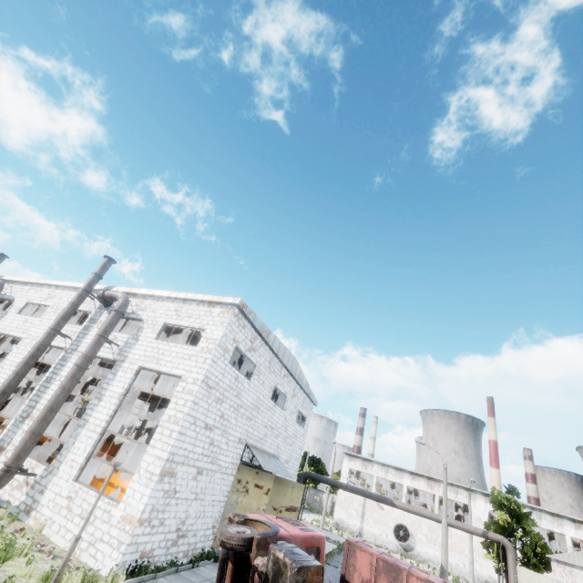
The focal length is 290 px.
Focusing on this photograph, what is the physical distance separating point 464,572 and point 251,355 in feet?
137

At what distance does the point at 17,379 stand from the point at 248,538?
14952 millimetres

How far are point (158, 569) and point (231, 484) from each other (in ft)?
17.1

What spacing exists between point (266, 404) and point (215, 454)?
5395mm

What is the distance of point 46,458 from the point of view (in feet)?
56.6

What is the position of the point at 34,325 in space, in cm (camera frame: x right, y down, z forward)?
(-1717, 228, 1945)

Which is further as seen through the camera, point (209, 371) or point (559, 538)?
point (559, 538)

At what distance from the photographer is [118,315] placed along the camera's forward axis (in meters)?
16.0

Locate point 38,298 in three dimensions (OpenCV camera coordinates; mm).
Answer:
(-18441, 498, 21266)

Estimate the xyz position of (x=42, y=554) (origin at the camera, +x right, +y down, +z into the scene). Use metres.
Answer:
(-8.51, 8.98, 9.96)

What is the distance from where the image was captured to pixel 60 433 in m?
30.4

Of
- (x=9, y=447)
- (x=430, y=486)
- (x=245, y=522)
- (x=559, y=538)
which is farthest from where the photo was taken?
(x=559, y=538)

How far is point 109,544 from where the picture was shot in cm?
1042

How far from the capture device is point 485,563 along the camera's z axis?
3503 centimetres

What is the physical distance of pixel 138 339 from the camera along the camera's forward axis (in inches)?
628

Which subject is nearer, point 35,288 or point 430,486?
point 35,288

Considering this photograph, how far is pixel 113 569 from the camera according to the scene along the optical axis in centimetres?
993

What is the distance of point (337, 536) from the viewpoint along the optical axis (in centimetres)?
3594

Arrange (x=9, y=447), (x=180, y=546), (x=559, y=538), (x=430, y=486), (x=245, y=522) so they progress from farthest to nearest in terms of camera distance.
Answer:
(x=559, y=538) → (x=430, y=486) → (x=9, y=447) → (x=180, y=546) → (x=245, y=522)

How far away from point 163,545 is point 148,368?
7332mm

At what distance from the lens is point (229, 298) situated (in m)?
15.5

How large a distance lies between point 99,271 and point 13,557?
1429 centimetres

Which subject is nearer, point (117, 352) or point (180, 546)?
point (180, 546)
